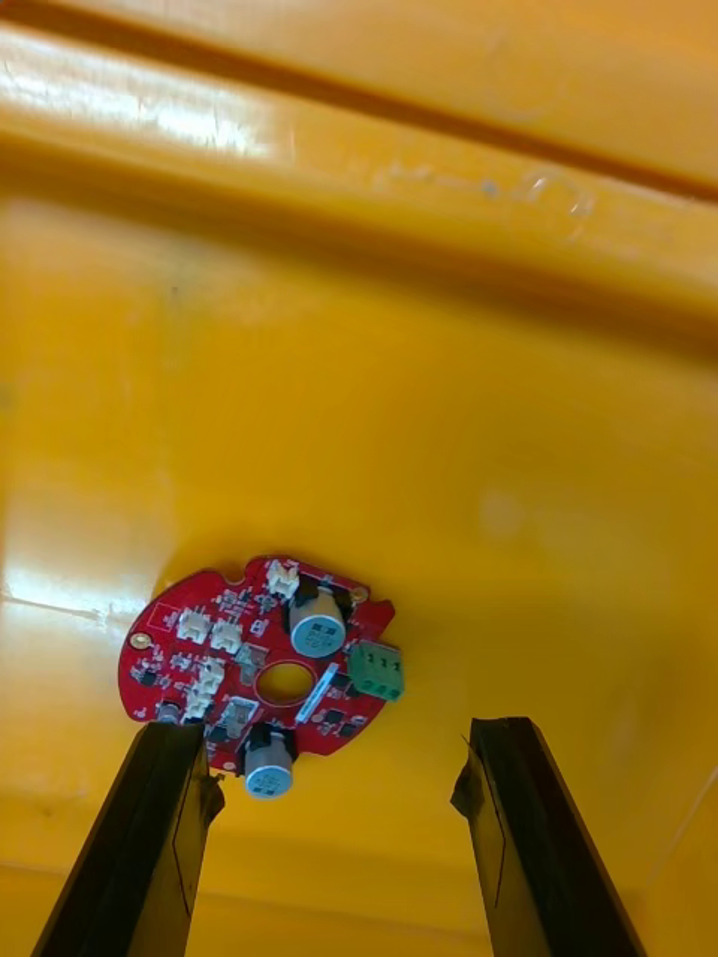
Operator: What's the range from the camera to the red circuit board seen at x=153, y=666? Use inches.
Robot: 7.5 inches
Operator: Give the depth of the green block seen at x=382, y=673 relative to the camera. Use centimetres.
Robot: 18.9 centimetres
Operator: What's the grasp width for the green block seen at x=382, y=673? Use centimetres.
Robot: 1.7 centimetres
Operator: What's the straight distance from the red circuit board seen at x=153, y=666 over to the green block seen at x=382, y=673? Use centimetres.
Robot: 7.4 centimetres
